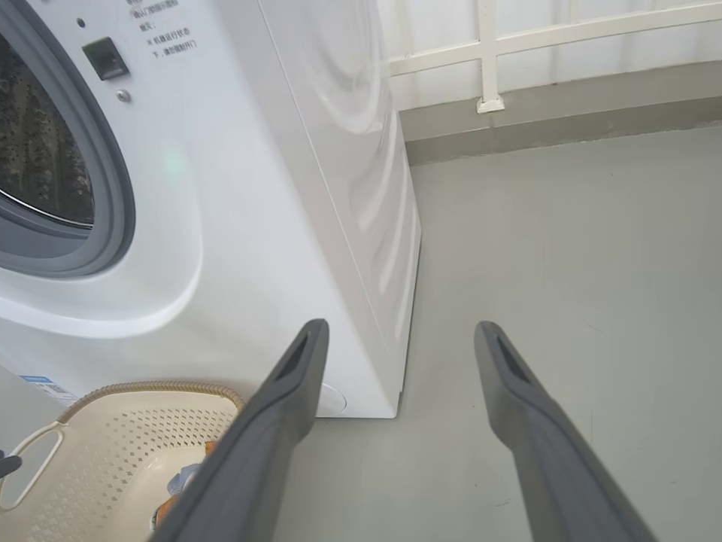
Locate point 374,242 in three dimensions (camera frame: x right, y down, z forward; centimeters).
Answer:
(1.5, -3.2, 42.5)

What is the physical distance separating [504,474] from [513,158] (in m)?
0.753

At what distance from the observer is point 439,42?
3.121 feet

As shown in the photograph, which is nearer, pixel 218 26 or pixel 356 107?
pixel 218 26

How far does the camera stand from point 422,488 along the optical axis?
420mm

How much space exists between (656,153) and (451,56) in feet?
1.749

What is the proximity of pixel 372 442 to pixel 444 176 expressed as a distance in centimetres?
67.6

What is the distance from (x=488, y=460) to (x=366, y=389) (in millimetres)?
164

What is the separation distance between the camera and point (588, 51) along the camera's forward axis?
95.9 centimetres

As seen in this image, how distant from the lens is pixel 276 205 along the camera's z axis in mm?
270

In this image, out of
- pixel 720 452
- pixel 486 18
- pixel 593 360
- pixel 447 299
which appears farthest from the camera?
pixel 486 18

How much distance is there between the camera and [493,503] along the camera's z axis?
1.271 feet

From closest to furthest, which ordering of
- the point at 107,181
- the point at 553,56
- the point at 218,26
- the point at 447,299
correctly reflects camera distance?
the point at 218,26 < the point at 107,181 < the point at 447,299 < the point at 553,56

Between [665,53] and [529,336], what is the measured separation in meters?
0.968

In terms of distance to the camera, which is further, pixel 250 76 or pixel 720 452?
pixel 720 452

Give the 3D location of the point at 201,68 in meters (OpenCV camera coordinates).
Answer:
(-0.090, -0.115, 0.214)

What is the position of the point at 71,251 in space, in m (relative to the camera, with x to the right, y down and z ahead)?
(-0.296, -0.020, 0.396)

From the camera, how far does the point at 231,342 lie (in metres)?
0.405

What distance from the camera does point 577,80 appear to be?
999 mm

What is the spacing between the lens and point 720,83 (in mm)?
783

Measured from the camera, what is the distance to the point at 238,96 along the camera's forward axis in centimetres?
22.2

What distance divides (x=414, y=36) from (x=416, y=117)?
0.206 meters

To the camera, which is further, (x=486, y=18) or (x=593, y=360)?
(x=486, y=18)
